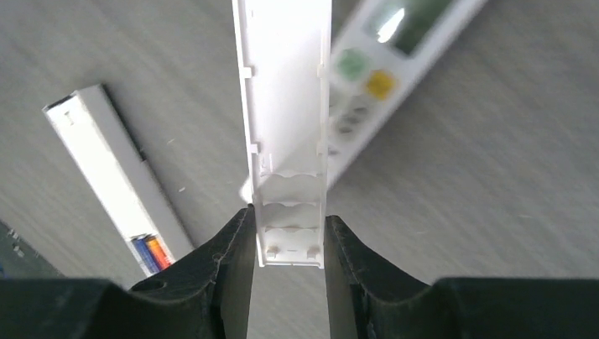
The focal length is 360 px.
How far back from the lens is the point at x=526, y=136? Report lengths in centimetres.
15.9cm

depth from camera for the point at x=377, y=269
Report lengths in centimetres.
8.4cm

i need the depth for the point at x=458, y=117
Report lengths in centimetres.
16.4cm

